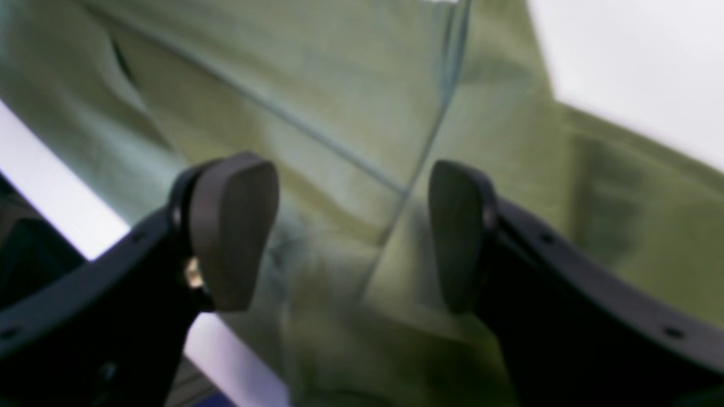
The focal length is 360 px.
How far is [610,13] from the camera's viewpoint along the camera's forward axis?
0.187m

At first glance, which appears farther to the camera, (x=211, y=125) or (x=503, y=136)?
(x=211, y=125)

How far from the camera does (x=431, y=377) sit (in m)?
0.152

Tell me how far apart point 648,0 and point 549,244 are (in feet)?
0.606

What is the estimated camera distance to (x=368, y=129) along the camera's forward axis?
0.203 m

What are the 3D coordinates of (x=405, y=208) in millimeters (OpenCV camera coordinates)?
(19, 2, 167)

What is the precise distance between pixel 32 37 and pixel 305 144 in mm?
288

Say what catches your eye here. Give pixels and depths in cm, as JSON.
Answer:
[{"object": "T-shirt", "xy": [316, 65], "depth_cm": 22.1}]

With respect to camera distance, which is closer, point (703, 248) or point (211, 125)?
point (703, 248)

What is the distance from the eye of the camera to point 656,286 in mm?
143

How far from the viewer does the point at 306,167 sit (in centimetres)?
21.0

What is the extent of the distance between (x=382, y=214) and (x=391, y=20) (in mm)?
123

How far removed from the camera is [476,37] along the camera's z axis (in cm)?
19.4

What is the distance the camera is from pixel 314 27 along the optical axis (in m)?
0.226

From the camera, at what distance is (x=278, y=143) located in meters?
0.218

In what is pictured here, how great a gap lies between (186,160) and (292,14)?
11.8 cm

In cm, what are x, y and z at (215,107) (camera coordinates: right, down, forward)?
(-9.8, -6.4, 23.7)
